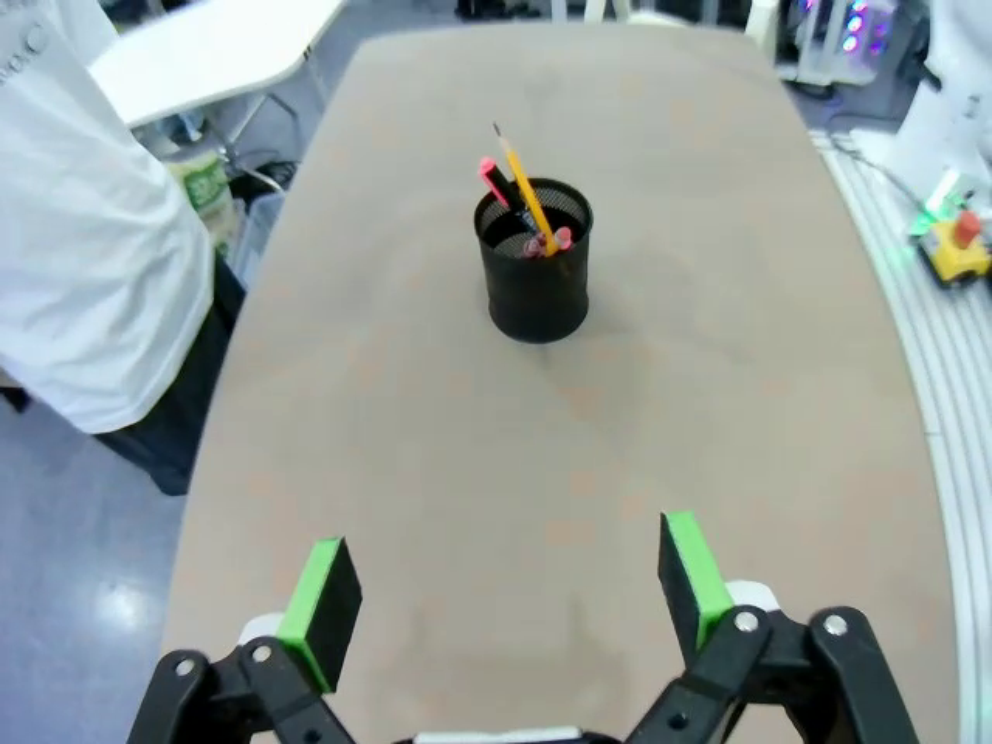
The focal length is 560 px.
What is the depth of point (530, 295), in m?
0.395
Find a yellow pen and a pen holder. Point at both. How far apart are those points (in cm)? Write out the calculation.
Yellow pen: at (524, 186), depth ≈ 37.0 cm
Pen holder: at (538, 298), depth ≈ 39.7 cm
Difference in the image plane ≈ 7.5 cm
Depth difference = 39.7 - 37.0 = 2.7 cm
Distance = √(difference in the image plane² + depth difference²) = √(7.5² + 2.7²) = 8.0 cm
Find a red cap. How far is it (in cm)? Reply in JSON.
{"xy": [969, 228], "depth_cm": 51.8}
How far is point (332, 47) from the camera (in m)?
2.669
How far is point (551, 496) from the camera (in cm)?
38.3
